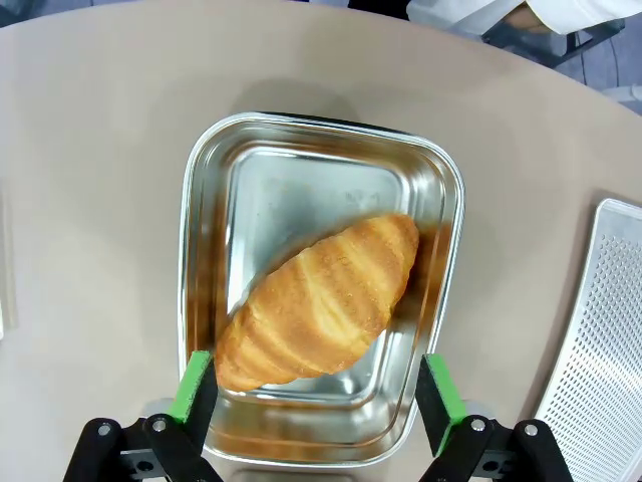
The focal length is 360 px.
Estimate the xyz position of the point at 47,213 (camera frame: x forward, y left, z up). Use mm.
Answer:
(195, 185, 23)

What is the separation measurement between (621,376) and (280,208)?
380 millimetres

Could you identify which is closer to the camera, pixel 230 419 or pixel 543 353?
pixel 230 419

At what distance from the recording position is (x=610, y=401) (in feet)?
0.917

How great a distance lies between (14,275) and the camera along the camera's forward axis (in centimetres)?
20.3

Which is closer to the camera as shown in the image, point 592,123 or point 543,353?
point 592,123

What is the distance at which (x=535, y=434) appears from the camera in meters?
0.076

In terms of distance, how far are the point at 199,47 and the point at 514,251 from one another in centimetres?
23.8

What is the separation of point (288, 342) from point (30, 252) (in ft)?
0.648

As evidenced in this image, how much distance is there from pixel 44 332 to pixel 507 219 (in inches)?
13.62

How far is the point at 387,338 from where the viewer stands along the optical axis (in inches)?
8.78

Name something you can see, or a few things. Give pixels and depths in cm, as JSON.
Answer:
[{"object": "shiny rectangular steel tray", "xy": [204, 231], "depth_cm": 17.7}]

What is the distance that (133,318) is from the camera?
0.715 ft

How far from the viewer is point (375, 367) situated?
0.230 meters

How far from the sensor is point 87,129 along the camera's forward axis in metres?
0.185

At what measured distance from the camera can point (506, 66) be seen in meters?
0.194

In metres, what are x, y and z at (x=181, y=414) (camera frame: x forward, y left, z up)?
(0.093, 0.041, -0.048)

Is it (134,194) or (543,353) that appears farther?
(543,353)
